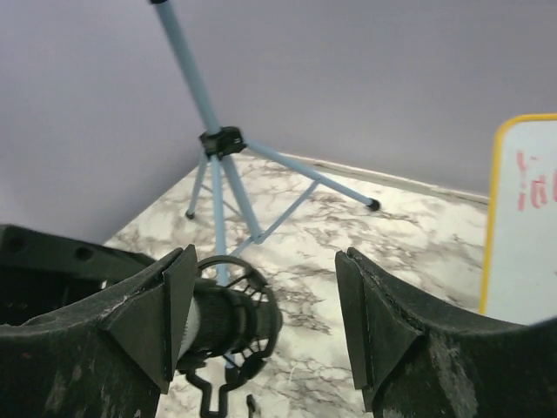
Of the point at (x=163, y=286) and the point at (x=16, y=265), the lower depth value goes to the point at (x=163, y=286).
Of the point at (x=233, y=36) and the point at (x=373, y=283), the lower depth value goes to the point at (x=373, y=283).
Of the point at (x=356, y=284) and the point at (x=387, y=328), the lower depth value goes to the point at (x=387, y=328).
